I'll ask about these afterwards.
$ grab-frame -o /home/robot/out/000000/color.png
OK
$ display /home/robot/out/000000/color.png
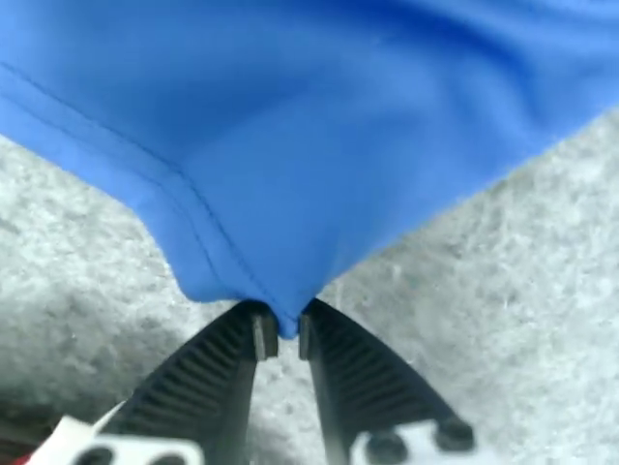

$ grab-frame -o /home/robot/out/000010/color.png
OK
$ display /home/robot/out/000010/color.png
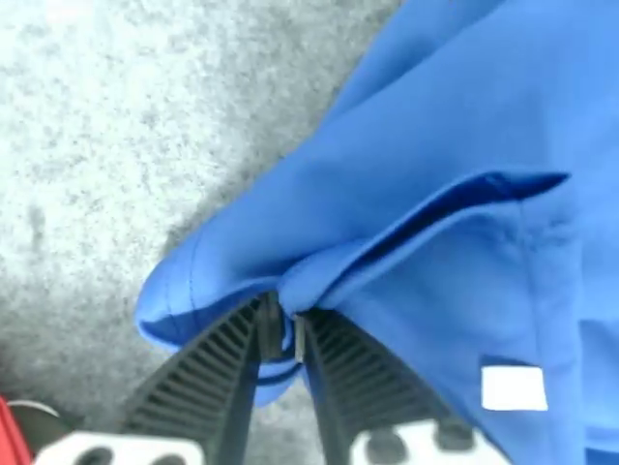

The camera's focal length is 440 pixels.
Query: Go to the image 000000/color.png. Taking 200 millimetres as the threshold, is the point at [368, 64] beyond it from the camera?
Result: No.
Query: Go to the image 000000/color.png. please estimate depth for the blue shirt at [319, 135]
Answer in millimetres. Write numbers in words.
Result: One hundred twenty-five millimetres.
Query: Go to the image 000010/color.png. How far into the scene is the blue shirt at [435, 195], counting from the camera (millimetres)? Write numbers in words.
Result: One hundred twenty-four millimetres.
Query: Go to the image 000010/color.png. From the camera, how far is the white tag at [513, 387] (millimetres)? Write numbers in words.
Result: One hundred forty-two millimetres.
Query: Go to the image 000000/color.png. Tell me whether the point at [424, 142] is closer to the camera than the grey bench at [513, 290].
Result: Yes.
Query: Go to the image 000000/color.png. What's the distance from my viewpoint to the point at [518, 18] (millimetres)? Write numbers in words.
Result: One hundred twelve millimetres.
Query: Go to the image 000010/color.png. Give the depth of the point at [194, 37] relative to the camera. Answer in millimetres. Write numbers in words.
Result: One hundred twenty-two millimetres.
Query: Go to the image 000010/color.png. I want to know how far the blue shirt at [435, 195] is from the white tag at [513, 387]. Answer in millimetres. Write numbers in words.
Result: Seventy millimetres.
